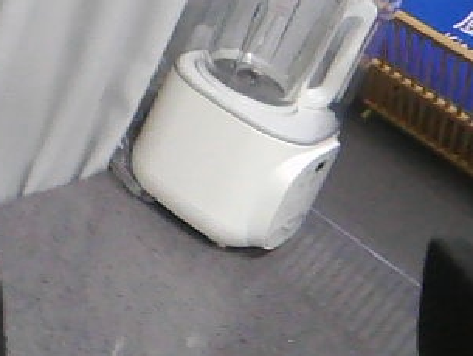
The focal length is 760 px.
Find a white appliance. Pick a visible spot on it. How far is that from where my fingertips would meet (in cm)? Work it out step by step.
Where the fingertips would meet: at (210, 294), depth ≈ 12.0 cm
White appliance: at (234, 148), depth ≈ 82.5 cm
Ahead = object depth − fingertip depth = 82.5 − 12.0 = 70.5 cm
Right of the fingertips ≈ 2.8 cm
Down from the fingertips ≈ 1.9 cm
Distance = √(ahead² + right² + down²) = √(70.5² + 2.8² + 1.9²) = 70.6 cm
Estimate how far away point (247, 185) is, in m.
0.830
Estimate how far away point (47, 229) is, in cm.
78.6
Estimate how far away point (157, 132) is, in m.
0.880
